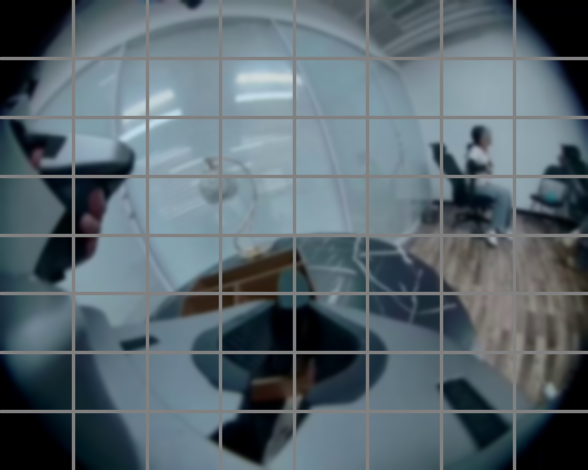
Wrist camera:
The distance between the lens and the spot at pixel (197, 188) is 20.4 inches.
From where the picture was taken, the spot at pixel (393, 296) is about 7.4 inches away.
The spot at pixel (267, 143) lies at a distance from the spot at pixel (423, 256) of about 62.1 inches.
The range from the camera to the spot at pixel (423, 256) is 40.9 inches.
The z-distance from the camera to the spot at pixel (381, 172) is 38.9 inches.
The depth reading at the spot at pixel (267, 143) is 23.8 inches.
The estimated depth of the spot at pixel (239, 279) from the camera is 8.4 inches.
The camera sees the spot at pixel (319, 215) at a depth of 31.3 inches.
